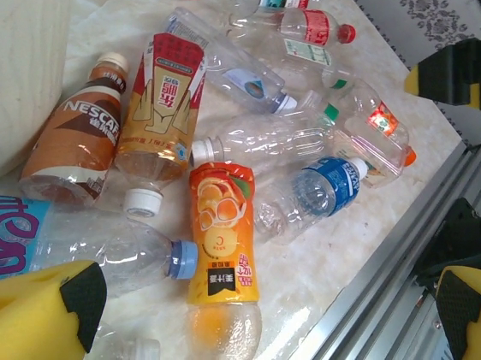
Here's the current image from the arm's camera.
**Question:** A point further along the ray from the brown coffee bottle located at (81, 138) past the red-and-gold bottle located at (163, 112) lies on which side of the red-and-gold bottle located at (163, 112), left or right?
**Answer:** right

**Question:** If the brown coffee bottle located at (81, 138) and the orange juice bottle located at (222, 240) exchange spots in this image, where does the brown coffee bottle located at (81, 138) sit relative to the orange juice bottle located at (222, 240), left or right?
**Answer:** right

